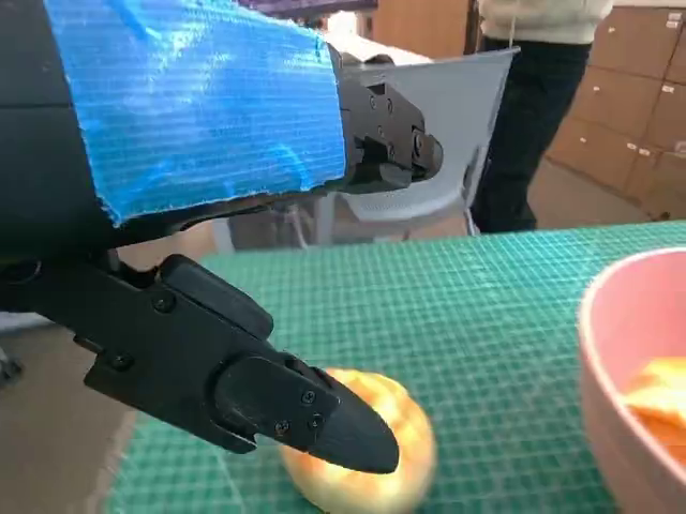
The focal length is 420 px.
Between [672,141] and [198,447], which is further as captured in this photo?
[672,141]

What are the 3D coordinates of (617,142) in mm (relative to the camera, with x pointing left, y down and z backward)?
(-1251, -530, -1885)

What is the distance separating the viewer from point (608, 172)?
6.340 ft

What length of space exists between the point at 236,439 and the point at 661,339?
239 mm

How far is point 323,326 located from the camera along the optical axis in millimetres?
323

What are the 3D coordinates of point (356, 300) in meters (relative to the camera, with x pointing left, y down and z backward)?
(-0.012, 0.034, -0.349)

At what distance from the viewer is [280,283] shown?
37.5cm

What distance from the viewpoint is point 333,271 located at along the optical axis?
388mm

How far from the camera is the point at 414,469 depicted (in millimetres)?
181

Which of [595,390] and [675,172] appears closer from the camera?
[595,390]

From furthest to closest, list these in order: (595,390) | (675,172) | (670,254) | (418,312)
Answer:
1. (675,172)
2. (418,312)
3. (670,254)
4. (595,390)

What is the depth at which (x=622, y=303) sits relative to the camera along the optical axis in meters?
0.211

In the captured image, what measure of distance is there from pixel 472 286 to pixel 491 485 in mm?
178

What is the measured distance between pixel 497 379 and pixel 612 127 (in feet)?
6.945

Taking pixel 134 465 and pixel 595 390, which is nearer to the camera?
pixel 595 390

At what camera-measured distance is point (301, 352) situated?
29.9cm

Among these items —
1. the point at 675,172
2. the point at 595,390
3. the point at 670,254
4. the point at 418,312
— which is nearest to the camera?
the point at 595,390

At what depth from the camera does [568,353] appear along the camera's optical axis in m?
0.288

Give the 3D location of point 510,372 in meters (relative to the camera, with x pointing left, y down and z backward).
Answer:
(-0.112, 0.074, -0.276)

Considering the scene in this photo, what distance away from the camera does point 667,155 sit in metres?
1.652

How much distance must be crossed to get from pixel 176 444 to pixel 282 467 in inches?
2.52

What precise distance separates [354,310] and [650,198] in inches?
74.48

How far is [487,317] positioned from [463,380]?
0.233ft
